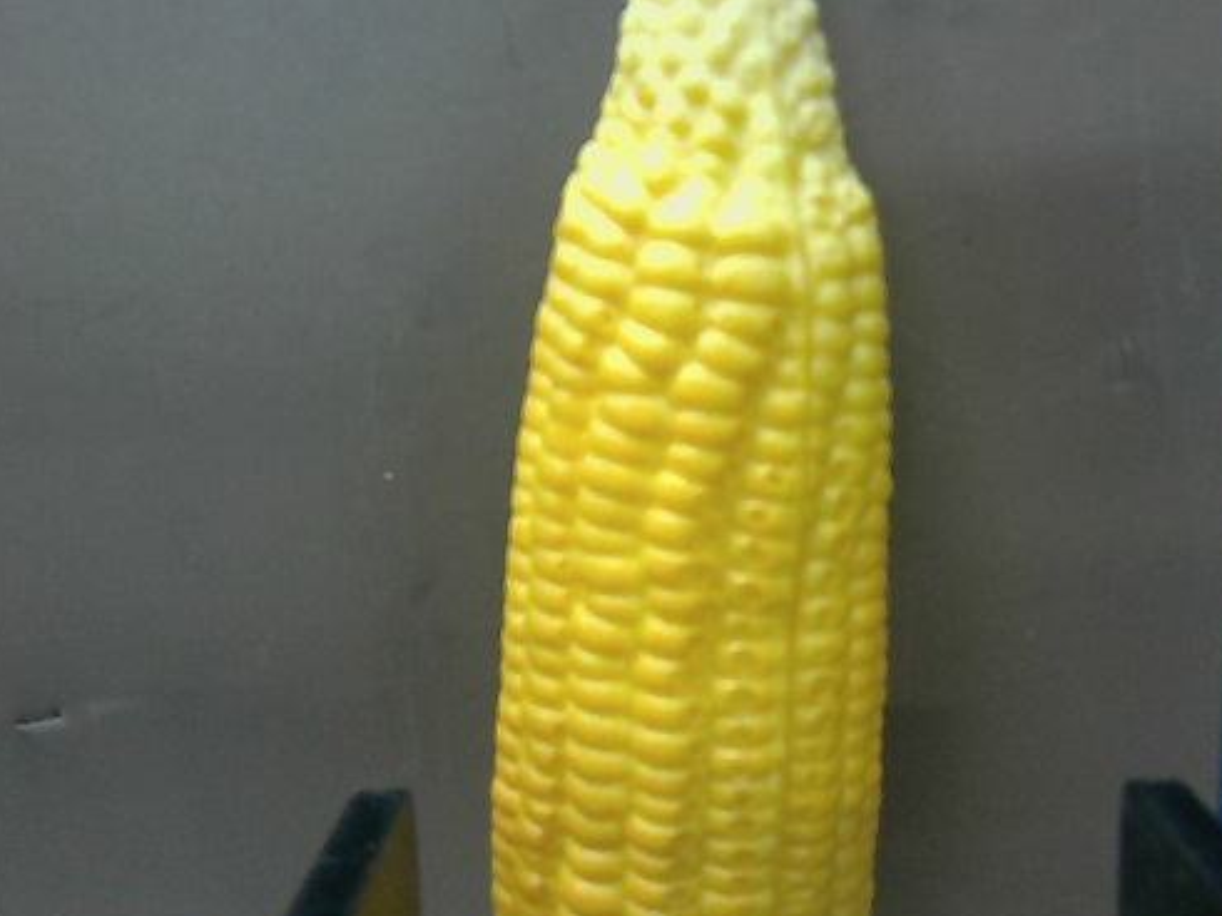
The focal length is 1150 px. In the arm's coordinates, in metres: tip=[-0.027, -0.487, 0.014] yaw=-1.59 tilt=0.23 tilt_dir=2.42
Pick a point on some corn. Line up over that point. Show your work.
Corn: pixel (693, 708)
Spot straight below the gripper: (757, 813)
Offset right in the image ≈ -0.006 m
Offset up in the image ≈ 0.033 m
Image right, in the arm's axes = (cos(yaw), sin(yaw)) = (cos(-1.59), sin(-1.59)) = (-0.019, -1.000)
Image up, in the arm's axes = (-sin(yaw), cos(yaw)) = (1.000, -0.019)
Move = offset right × image right + offset up × image up = -0.006 × (-0.019, -1.000) + 0.033 × (1.000, -0.019) = (0.033, 0.005) m
New position = tip + move = (-0.027, -0.487) + (0.033, 0.005) = (0.006, -0.482) m
Length of the move = √(0.033² + 0.005²) = 0.033 m
Lined up before the move (within 0.02 m)? 0.033 ≥ 0.02, so no
